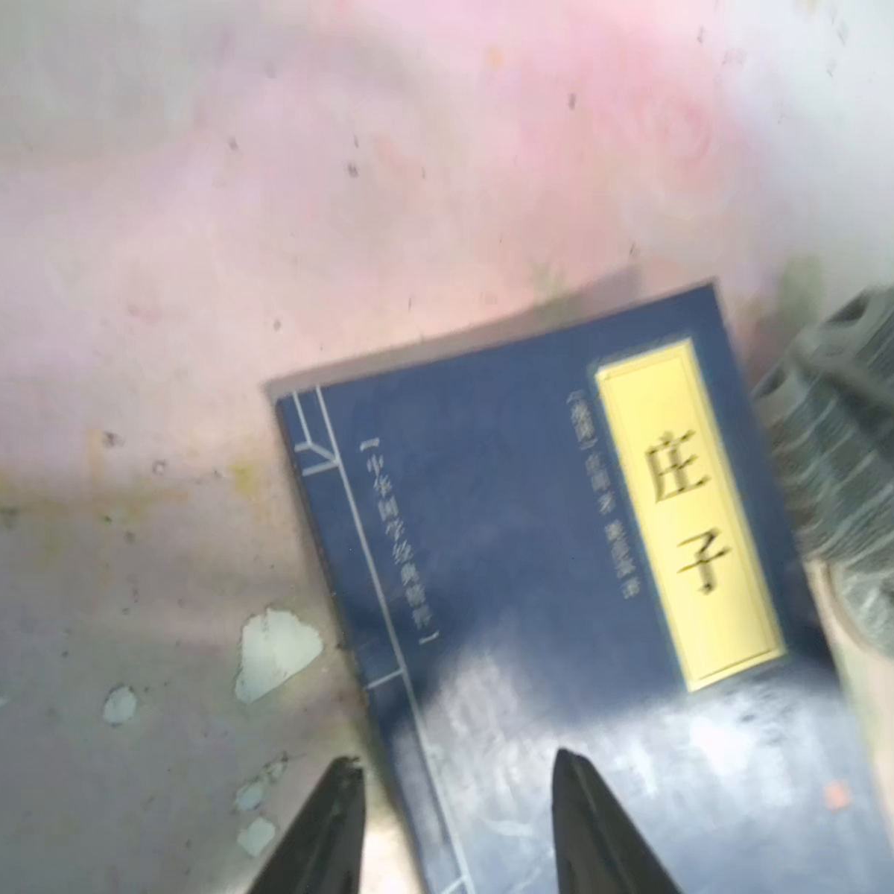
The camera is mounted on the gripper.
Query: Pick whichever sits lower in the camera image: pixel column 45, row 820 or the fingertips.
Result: Pixel column 45, row 820
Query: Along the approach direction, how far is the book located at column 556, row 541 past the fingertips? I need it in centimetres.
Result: 4.6 cm
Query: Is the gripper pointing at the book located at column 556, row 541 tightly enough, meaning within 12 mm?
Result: No
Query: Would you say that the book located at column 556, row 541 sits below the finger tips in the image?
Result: No
